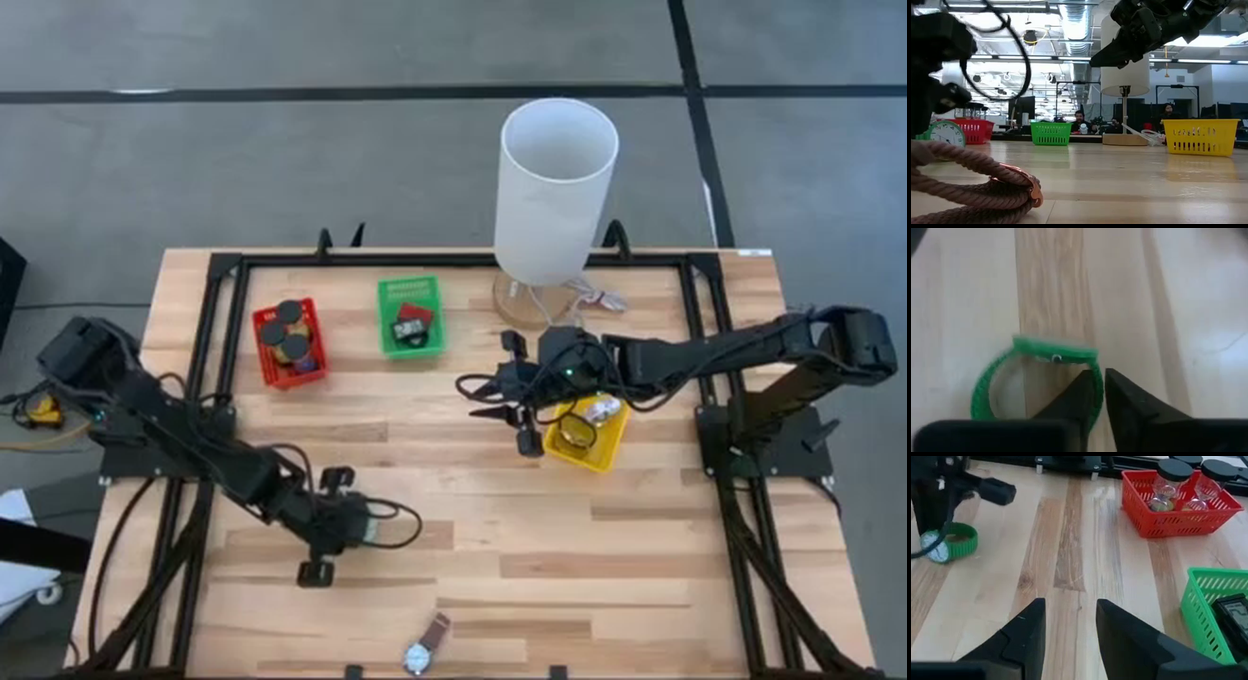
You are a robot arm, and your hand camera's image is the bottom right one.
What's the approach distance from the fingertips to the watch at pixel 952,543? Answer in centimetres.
21.7 centimetres

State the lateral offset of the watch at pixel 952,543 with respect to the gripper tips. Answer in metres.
0.127 metres left

